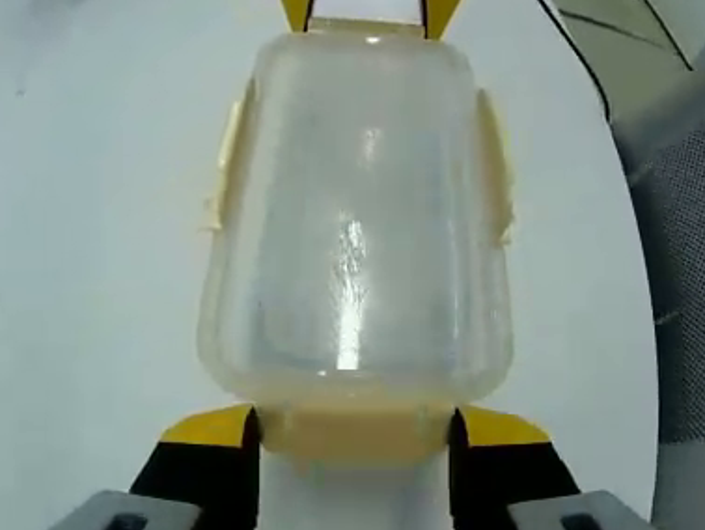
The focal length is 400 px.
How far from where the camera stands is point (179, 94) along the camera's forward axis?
0.938 ft

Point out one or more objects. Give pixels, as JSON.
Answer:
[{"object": "table", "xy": [30, 202]}]

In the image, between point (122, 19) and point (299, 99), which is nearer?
point (299, 99)

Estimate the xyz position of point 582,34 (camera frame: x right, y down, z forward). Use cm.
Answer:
(117.0, -114.7, 150.4)

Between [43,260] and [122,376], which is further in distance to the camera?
[43,260]

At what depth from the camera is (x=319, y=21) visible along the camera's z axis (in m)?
0.174

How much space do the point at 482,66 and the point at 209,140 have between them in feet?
0.781

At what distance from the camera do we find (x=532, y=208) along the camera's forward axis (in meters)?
0.254

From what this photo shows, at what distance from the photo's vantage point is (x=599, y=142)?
27.8 cm

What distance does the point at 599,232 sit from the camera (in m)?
0.249

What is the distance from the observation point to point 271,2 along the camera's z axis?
330mm

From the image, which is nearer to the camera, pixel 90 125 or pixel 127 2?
pixel 90 125

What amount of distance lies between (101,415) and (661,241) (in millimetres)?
435

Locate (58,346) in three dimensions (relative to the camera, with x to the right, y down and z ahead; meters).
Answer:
(-0.202, 0.061, 0.213)

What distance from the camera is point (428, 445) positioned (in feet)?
0.375

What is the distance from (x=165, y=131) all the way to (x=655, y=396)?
1.359 feet

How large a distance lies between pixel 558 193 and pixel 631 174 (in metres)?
0.105

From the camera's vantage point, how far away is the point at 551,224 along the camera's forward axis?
0.250 meters
